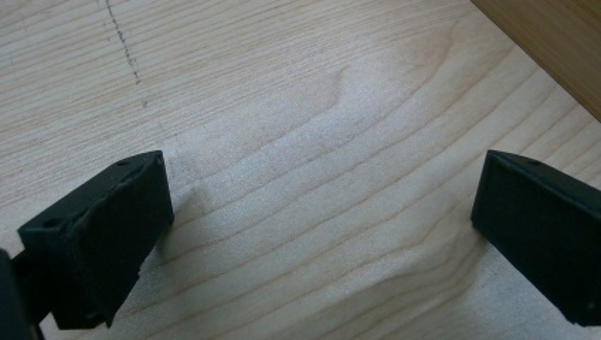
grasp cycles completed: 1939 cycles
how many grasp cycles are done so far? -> 1939 grasp cycles have been completed.
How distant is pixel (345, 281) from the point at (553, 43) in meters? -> approximately 0.120 meters
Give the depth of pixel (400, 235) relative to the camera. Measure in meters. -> approximately 0.096 meters
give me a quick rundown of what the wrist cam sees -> The view is mostly a pale surface with wavy wood grain and a dark broken line of marks near the top left. Two black gripper fingers come in from the left and right with nothing between them. A browner strip or edge cuts across the top right corner.
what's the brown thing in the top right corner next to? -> It's next to the pale wood-grain surface.
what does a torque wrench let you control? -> How tightly a fastener is turned
